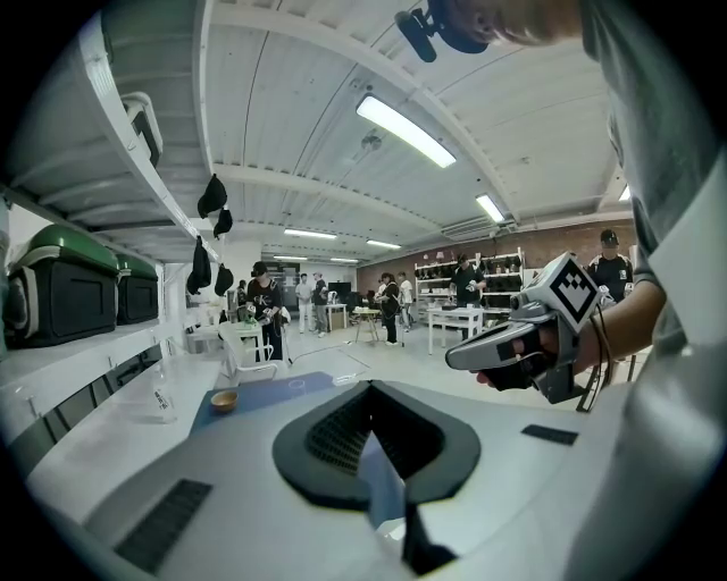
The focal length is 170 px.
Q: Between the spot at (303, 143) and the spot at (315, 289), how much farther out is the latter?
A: 2.66 metres
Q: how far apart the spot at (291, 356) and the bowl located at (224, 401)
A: 2.38 metres
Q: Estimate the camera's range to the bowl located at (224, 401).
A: 0.53 metres
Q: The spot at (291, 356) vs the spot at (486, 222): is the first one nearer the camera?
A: Yes
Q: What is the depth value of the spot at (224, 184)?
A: 1.95 metres
